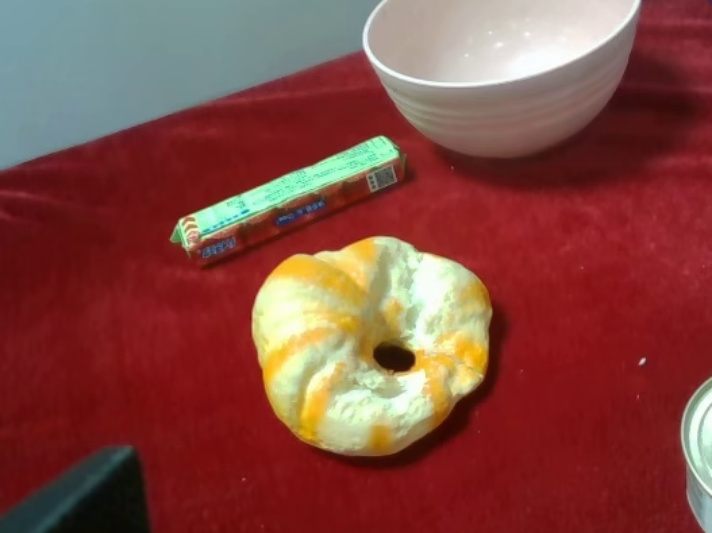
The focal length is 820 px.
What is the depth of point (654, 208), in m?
0.411
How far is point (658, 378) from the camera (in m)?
0.340
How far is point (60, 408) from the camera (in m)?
0.396
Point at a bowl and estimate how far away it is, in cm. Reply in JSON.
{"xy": [512, 104], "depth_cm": 39.9}
